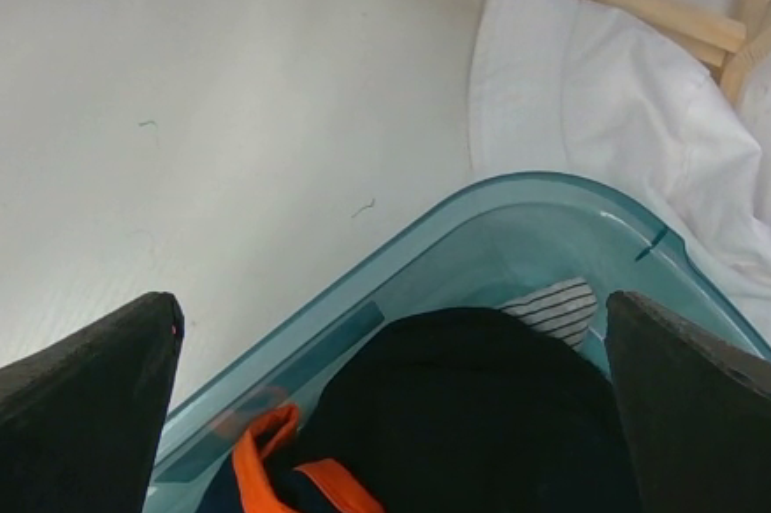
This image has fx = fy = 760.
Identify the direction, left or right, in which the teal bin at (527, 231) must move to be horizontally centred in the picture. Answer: Left.
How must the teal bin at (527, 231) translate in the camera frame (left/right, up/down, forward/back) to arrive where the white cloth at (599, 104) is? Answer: Right by 50 mm, up by 69 mm, forward by 57 mm.
